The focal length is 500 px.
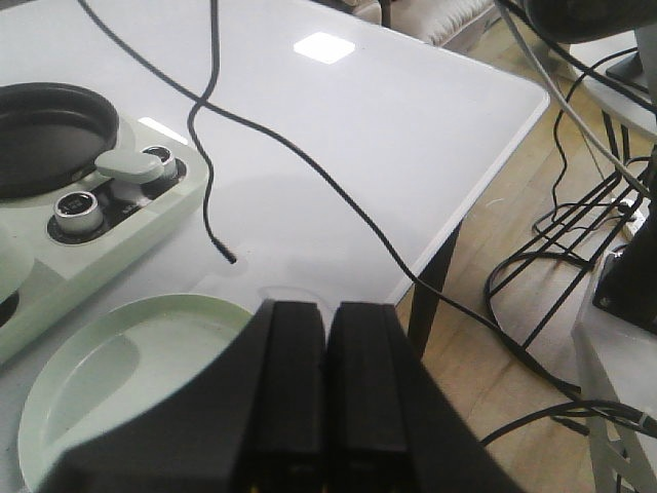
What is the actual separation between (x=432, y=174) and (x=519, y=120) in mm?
193

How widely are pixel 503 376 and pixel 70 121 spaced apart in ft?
3.757

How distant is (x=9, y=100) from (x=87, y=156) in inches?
5.35

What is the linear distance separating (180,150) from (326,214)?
0.537ft

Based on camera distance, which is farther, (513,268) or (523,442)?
(513,268)

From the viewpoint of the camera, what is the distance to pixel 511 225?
1.714 metres

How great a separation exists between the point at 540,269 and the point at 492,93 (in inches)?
38.13

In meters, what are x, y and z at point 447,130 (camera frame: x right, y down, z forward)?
(0.158, -0.124, 0.678)

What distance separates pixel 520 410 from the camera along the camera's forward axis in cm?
121.9

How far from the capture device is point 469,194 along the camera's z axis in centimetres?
58.4

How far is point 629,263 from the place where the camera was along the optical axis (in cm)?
46.1

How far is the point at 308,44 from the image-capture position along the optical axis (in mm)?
830

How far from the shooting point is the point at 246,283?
18.39 inches

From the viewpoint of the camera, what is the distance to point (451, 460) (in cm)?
6.6

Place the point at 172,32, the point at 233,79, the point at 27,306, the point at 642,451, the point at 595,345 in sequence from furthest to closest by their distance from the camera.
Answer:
the point at 172,32, the point at 233,79, the point at 595,345, the point at 642,451, the point at 27,306

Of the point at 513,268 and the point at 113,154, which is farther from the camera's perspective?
the point at 513,268

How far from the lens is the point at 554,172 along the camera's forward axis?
1951 mm

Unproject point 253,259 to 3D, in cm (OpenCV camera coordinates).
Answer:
(-7.4, 3.5, 48.9)

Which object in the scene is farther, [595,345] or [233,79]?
[233,79]

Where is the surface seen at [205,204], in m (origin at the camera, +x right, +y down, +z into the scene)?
(-0.132, -0.020, 0.536)

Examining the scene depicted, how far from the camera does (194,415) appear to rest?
0.070m

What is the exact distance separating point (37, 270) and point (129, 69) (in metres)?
0.430

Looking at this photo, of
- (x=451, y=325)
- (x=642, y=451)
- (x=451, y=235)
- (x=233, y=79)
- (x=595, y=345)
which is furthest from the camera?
(x=451, y=325)
